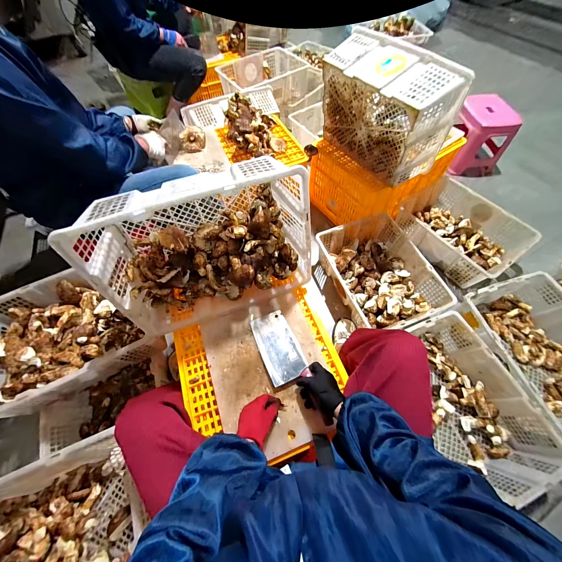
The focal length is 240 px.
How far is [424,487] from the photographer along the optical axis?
0.315m

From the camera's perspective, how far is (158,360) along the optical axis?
77.1cm

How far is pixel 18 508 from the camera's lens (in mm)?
597

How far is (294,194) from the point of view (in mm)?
542

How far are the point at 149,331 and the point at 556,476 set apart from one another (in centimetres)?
110.5

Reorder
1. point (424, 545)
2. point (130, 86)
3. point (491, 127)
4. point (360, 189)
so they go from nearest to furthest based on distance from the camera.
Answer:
point (424, 545)
point (360, 189)
point (491, 127)
point (130, 86)

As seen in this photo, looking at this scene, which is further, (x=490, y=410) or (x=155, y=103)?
(x=155, y=103)

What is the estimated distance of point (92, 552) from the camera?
0.563 m

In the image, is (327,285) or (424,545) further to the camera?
(327,285)

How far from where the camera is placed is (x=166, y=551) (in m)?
0.295

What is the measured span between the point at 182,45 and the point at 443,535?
1948 mm

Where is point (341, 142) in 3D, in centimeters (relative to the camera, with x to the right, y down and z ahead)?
(24.9, -56.7, 97.4)

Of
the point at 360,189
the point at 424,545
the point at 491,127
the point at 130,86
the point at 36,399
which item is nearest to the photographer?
the point at 424,545

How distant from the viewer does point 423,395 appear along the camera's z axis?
448 mm

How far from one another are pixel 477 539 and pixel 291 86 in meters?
1.751

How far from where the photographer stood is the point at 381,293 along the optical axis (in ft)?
3.093

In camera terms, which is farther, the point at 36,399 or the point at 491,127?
the point at 491,127

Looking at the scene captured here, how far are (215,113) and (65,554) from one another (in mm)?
1556

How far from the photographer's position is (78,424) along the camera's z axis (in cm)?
81.2

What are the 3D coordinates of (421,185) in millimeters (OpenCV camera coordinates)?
(654, -445, 1102)

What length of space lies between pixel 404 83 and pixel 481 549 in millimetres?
931

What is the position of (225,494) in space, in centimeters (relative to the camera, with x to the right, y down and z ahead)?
(-8.5, 32.9, 36.5)

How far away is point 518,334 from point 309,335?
2.722 ft
